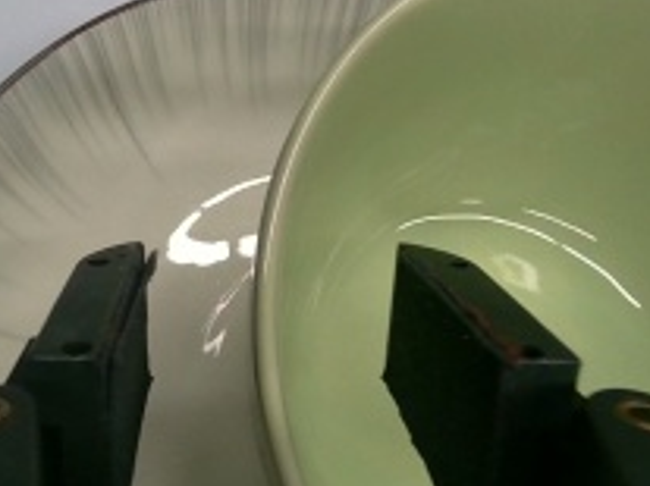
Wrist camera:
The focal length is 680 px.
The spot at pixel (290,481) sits 78 millimeters from the camera.
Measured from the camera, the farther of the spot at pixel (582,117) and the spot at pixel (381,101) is the spot at pixel (582,117).
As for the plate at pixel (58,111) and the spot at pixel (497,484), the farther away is the plate at pixel (58,111).
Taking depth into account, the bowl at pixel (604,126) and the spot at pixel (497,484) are 88 millimeters apart.
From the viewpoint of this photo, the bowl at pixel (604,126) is 142 millimeters away.
